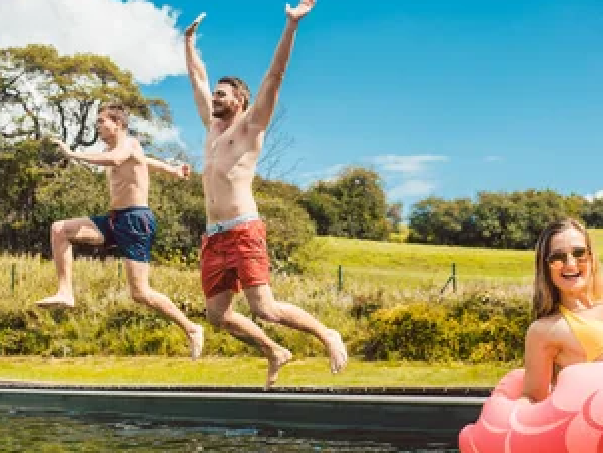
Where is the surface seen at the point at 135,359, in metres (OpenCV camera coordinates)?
(-2.88, 2.31, 16.29)

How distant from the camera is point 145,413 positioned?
8.08 metres

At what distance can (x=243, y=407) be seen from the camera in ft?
24.4

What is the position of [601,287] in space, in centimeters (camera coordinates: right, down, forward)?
(138, 28, 421)

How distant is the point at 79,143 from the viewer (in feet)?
131

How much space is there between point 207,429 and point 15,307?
12319 millimetres

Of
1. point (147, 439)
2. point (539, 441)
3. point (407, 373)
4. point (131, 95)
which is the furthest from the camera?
point (131, 95)

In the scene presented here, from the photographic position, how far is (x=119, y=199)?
7.31 m

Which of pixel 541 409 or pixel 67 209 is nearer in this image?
pixel 541 409

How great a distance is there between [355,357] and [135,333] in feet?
14.5

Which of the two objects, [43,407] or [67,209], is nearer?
[43,407]

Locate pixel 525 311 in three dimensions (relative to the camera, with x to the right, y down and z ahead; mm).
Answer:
(3502, 1327, 14371)

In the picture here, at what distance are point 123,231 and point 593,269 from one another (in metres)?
4.04

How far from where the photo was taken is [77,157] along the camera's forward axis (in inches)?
260

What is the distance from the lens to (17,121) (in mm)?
39697

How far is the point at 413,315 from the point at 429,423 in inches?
323

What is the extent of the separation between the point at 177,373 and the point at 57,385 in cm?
496

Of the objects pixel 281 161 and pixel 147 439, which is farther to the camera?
pixel 281 161

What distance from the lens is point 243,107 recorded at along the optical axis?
6.70 meters

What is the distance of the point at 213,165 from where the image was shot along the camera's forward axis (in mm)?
6336

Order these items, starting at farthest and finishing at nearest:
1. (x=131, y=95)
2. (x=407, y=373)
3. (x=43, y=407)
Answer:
(x=131, y=95) → (x=407, y=373) → (x=43, y=407)

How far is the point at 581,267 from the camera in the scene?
13.3ft

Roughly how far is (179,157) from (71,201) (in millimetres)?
5968
